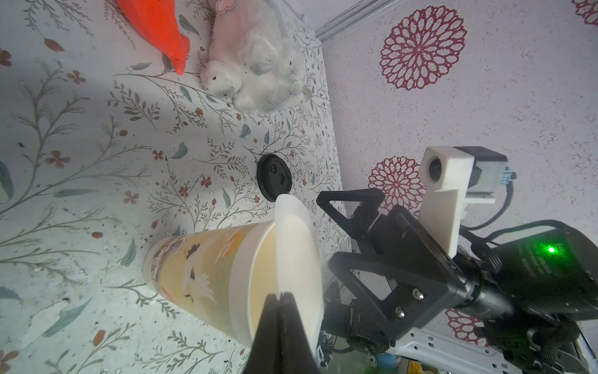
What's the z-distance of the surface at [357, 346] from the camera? 42.3 cm
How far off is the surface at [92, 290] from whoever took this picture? 19.0 cm
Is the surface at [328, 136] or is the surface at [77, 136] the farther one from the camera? The surface at [328, 136]
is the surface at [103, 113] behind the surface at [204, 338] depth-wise No
